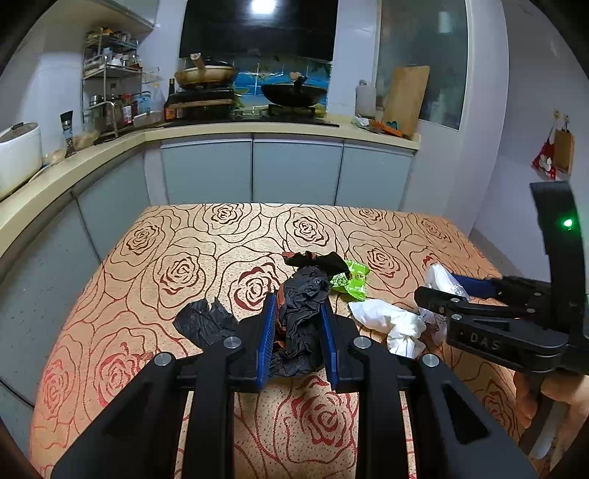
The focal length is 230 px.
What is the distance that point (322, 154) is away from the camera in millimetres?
850

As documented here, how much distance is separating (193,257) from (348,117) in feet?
4.54

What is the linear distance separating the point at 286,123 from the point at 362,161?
0.36m

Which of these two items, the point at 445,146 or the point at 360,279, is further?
the point at 445,146

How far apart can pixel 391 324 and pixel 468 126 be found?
34.24 inches

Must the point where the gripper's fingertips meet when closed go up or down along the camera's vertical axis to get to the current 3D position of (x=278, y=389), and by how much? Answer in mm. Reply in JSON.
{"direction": "down", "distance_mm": 78}

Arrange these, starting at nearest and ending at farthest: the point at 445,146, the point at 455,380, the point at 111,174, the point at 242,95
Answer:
the point at 455,380
the point at 111,174
the point at 445,146
the point at 242,95

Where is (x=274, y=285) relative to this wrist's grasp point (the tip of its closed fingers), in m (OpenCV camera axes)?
(-0.022, 0.009, 0.117)

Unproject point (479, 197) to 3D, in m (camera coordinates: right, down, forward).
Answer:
(0.869, -0.224, 0.789)

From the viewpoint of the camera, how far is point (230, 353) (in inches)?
2.73

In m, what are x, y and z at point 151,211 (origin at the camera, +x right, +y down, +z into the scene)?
(-0.269, -0.062, 0.361)

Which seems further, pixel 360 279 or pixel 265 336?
pixel 360 279

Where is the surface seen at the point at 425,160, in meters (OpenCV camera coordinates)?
(0.590, -0.378, 0.849)

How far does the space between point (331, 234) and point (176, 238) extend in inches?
9.15

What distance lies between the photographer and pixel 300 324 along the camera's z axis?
0.335 ft

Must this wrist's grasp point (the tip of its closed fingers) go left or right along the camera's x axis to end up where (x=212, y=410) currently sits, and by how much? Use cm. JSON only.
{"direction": "left", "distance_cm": 2.2}

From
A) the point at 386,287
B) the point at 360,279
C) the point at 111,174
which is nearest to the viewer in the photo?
the point at 360,279

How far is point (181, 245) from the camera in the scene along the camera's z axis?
0.941 feet

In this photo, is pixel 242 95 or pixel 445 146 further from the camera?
pixel 242 95

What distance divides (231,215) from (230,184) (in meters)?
0.54

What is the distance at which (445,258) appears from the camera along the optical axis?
0.31m

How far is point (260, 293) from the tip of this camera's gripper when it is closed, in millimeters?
111

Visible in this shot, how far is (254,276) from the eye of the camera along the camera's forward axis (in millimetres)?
255

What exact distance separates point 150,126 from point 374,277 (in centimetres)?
110.0

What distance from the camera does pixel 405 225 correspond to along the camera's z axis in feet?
1.28

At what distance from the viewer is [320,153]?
2.764 ft

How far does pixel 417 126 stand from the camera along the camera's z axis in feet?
2.78
